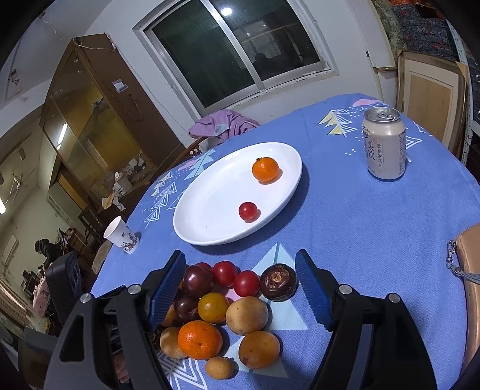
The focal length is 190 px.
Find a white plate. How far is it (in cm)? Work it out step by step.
Position in the image: (205, 215)
Endpoints: (175, 232), (300, 157)
Apparent span = sqrt((300 - 175)^2 + (232 - 157)^2) = 146 px
True span ≈ 24.5 cm
Depth = focal length * true span / apparent span = 190 * 24.5 / 146 = 31.9 cm
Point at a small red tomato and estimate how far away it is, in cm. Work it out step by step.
Position in the image: (247, 280)
Endpoints: (233, 283), (259, 283)
Apparent span = 259 - 233 = 26 px
True span ≈ 2.8 cm
Depth = focal length * true span / apparent span = 190 * 2.8 / 26 = 20.5 cm
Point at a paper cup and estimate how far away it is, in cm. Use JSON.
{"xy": [117, 233], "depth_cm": 37.6}
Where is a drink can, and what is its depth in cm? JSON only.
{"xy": [382, 126], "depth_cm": 16.0}
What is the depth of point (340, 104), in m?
0.404
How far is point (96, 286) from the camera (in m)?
0.377
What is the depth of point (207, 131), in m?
1.137
